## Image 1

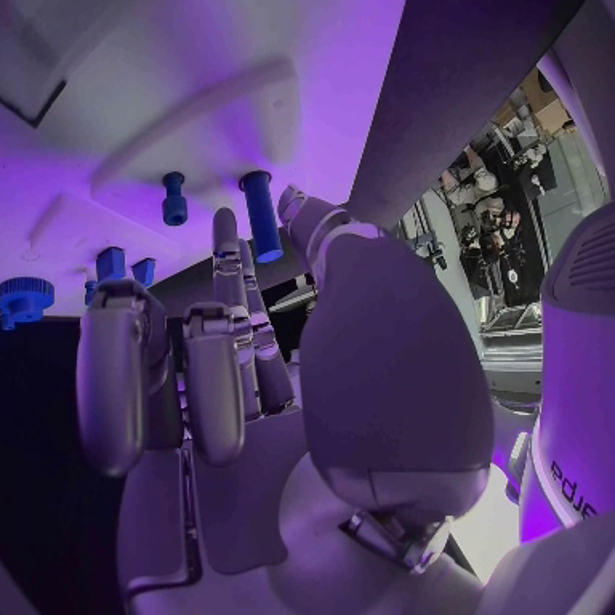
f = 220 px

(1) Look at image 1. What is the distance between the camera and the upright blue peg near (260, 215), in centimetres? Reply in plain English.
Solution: The upright blue peg near (260, 215) appears at a camera distance of 11.1 cm.
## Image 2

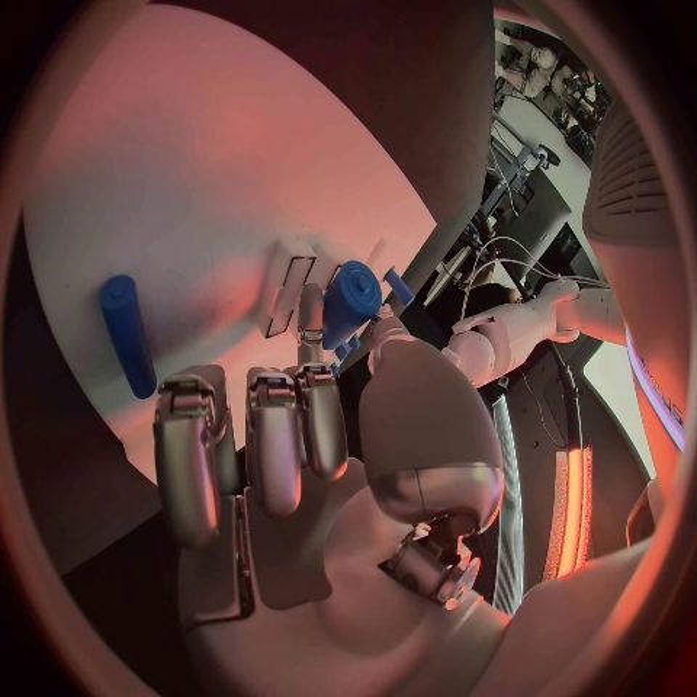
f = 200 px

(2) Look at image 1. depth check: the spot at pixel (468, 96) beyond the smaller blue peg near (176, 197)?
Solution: Yes
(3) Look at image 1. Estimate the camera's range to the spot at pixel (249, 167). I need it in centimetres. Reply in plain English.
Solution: Along the camera's viewing axis, the spot at pixel (249, 167) is 10.8 cm out.
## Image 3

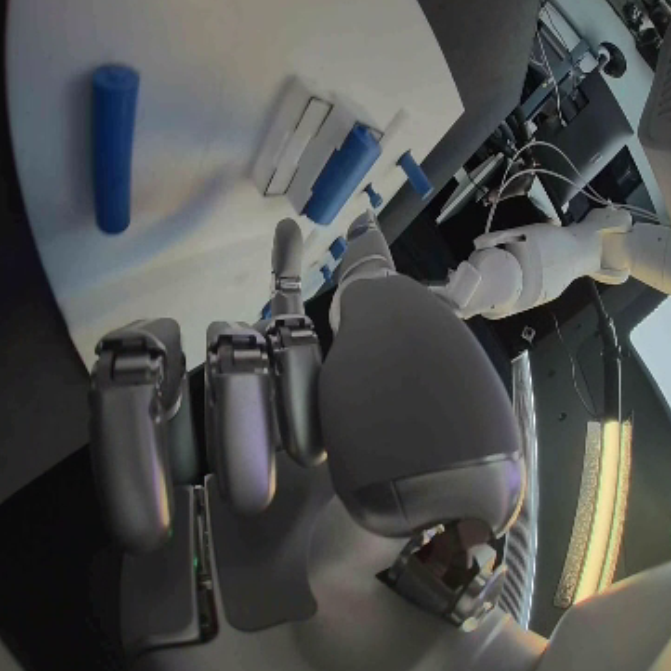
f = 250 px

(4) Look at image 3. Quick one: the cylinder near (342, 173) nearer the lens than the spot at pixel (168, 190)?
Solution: No
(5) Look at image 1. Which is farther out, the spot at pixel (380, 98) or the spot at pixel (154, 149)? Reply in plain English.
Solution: Between the spot at pixel (154, 149) and the spot at pixel (380, 98), the one that lies farther from the camera is the spot at pixel (380, 98).
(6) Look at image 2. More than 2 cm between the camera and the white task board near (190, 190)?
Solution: Yes
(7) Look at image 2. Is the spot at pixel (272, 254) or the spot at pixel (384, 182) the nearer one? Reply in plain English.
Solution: Of the spot at pixel (272, 254) and the spot at pixel (384, 182), nearest the camera position is the spot at pixel (272, 254).
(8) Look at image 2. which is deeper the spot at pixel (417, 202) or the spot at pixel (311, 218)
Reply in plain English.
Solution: Comparing how far the spot at pixel (417, 202) and the spot at pixel (311, 218) are from the camera, the farther is the spot at pixel (417, 202).
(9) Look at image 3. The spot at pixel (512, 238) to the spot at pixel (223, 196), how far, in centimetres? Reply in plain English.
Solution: The direct distance between the spot at pixel (512, 238) and the spot at pixel (223, 196) works out to 40.5 cm.
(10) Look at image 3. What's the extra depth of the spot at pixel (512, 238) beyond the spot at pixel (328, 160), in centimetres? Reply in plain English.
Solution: The spot at pixel (512, 238) is farther from the camera than the spot at pixel (328, 160) by 19.5 cm.
